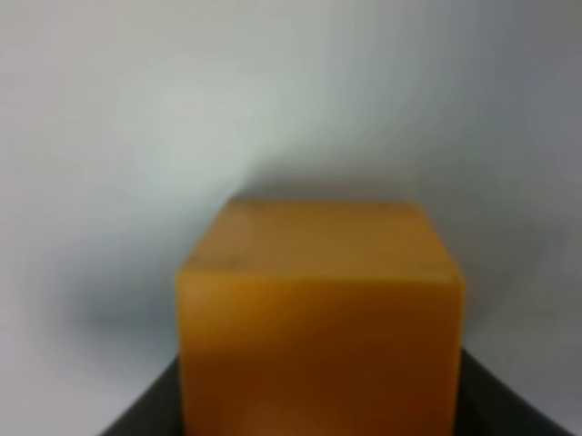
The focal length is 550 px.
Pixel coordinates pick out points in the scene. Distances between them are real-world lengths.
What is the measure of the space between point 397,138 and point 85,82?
0.064 meters

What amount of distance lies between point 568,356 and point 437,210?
47mm

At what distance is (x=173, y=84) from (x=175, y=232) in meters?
0.031

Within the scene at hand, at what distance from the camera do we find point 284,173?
11.5 centimetres

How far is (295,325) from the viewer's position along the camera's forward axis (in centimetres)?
8.7

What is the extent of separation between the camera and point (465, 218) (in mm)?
116

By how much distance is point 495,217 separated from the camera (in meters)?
0.116

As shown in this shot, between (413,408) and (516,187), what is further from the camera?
(516,187)

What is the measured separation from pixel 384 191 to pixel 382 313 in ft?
0.124

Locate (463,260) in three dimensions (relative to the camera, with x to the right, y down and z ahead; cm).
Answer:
(3.7, 0.9, 12.0)

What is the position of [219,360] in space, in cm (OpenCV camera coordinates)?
(-1.2, 2.3, 8.9)

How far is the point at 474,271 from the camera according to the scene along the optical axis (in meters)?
0.120

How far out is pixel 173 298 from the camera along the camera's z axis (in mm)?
125

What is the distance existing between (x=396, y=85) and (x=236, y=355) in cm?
5.9

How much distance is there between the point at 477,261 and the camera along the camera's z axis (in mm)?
120

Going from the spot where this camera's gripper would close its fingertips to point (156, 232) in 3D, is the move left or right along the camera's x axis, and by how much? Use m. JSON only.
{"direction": "left", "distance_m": 0.032}

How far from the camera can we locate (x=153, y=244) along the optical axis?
12.0 centimetres

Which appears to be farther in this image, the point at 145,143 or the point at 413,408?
the point at 145,143

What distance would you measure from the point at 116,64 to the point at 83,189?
0.090ft

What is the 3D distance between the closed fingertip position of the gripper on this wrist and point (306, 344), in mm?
34

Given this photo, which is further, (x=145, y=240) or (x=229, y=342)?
(x=145, y=240)

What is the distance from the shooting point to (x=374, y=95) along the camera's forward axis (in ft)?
0.358

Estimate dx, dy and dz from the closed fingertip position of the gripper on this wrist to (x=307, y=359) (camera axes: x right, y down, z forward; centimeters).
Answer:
(0.0, -0.8, -3.2)

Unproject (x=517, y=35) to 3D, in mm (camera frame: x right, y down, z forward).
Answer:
(42, -34, 104)
